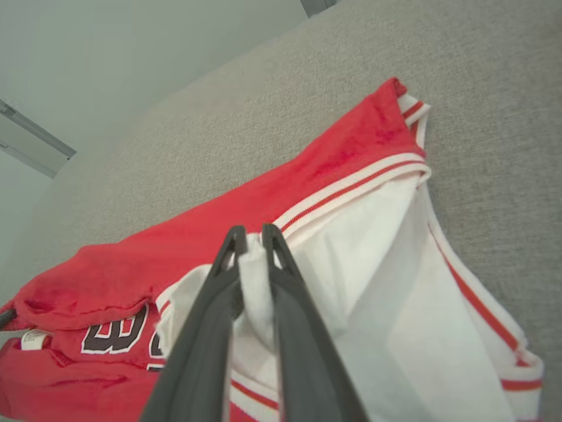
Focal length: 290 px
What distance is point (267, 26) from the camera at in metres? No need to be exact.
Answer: 0.61 metres
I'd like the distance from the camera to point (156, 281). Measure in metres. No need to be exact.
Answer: 0.20 metres
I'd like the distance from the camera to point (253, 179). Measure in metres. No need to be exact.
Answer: 0.21 metres
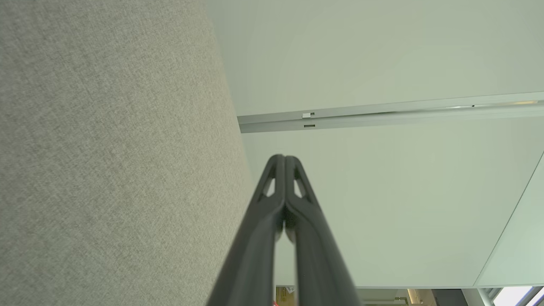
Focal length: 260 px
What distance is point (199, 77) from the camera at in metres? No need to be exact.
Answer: 0.26 metres
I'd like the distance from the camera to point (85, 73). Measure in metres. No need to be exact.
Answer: 0.14 metres
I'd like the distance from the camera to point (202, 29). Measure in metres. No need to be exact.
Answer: 0.27 metres
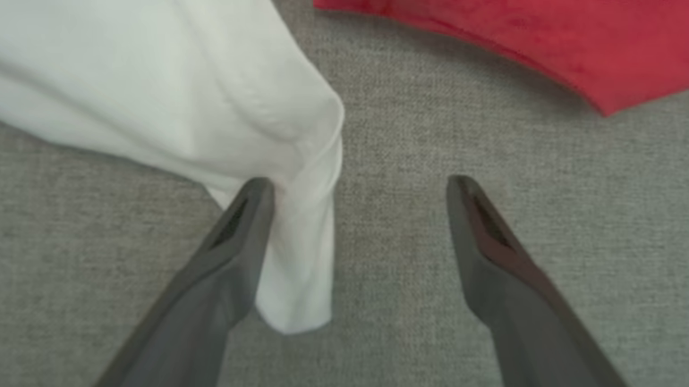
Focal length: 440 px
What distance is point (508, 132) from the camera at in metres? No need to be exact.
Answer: 0.11 metres
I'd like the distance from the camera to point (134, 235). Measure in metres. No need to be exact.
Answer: 0.10 metres
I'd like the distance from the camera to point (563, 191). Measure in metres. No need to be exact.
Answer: 0.12 metres
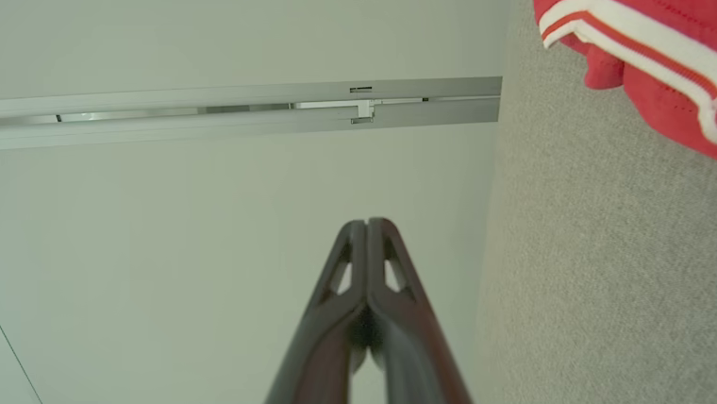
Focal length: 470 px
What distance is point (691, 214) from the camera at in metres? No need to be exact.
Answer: 0.16 metres
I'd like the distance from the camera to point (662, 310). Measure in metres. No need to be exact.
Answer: 0.18 metres
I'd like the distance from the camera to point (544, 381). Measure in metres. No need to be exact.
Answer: 0.29 metres
